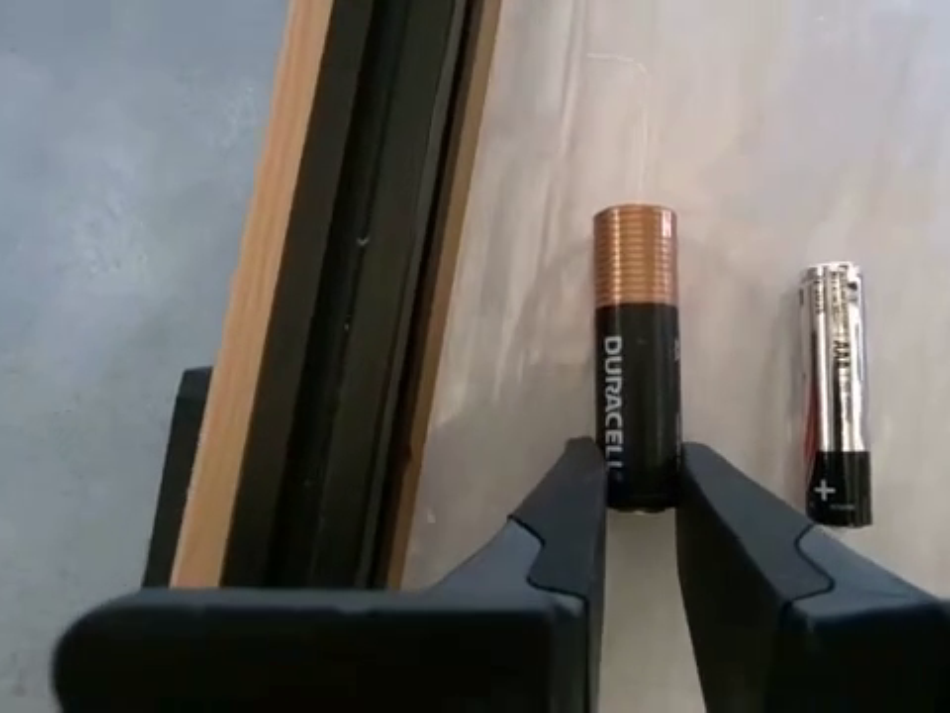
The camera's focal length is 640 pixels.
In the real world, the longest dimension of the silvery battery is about 0.041 metres.
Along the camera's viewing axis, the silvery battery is 0.099 metres out.
